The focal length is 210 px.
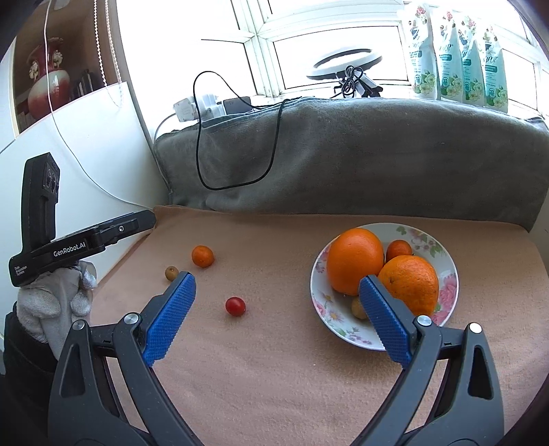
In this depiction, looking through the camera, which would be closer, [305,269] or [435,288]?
[435,288]

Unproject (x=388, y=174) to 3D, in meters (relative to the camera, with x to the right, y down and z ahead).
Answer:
(0.153, -0.057, 0.255)

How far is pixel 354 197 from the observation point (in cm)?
29.8

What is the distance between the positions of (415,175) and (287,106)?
0.208 metres

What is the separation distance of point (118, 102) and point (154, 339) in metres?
0.523

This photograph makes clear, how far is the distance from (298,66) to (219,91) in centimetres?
44.4

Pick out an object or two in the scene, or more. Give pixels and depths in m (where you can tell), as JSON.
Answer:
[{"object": "small mandarin", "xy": [398, 249], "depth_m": 0.215}, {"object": "brown longan", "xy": [171, 273]}, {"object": "floral plate", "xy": [445, 271], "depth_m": 0.180}, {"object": "small brown fruit", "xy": [359, 308]}]

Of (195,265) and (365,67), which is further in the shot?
(365,67)

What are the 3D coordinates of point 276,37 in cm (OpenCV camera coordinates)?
(0.4, -87.9, 75.9)

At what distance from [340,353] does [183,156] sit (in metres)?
0.439

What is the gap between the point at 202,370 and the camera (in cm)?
18.2

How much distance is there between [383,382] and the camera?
0.432ft

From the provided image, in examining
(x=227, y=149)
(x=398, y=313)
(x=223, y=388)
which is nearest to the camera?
(x=398, y=313)

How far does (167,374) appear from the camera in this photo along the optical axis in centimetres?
17.5

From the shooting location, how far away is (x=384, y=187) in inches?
10.62

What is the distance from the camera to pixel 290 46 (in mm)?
806

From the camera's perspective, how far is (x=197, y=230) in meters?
0.423

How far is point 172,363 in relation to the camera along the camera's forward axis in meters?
0.190
